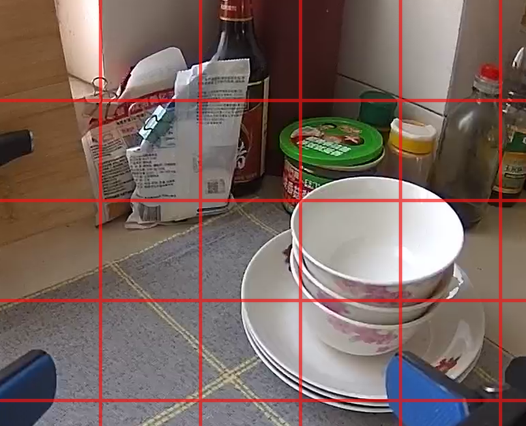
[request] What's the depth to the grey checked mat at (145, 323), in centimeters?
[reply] 38.8 cm
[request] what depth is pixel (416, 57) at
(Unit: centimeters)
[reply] 51.7 cm
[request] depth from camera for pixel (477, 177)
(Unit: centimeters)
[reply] 49.7 cm
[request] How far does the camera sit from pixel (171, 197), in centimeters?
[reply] 48.3 cm
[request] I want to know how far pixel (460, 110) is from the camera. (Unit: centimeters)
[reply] 48.4 cm
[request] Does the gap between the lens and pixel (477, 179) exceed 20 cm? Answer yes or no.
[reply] yes
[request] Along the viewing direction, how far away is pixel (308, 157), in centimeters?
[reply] 47.5 cm
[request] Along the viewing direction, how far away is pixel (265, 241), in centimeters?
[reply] 48.7 cm
